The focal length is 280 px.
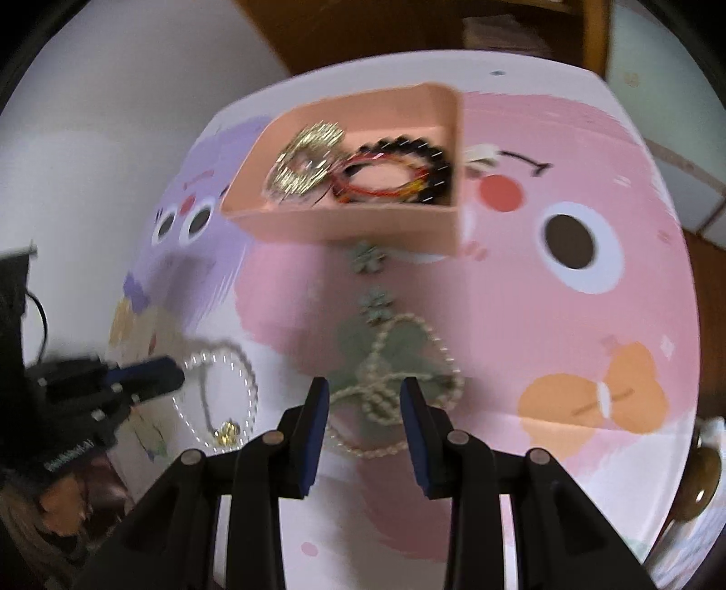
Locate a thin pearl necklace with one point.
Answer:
[386, 400]

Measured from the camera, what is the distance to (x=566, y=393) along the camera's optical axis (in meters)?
0.118

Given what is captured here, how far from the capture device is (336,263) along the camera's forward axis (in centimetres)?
18.9

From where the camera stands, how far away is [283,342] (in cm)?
18.5

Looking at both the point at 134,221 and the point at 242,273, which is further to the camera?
the point at 134,221

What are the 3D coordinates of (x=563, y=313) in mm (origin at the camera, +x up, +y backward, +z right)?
(0, -131, 115)

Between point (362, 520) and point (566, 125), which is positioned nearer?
point (362, 520)

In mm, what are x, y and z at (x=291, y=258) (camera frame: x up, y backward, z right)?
(41, -204, -55)

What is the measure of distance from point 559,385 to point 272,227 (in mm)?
210

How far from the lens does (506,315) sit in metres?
0.143

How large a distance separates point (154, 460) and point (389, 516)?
249mm

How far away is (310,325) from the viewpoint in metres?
0.182

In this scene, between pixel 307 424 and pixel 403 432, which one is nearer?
pixel 307 424

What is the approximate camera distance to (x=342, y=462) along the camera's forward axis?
0.147 meters

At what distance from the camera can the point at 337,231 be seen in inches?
6.70

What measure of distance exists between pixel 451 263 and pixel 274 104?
367mm

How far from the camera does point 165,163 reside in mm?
680

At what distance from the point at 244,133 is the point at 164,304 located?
259mm
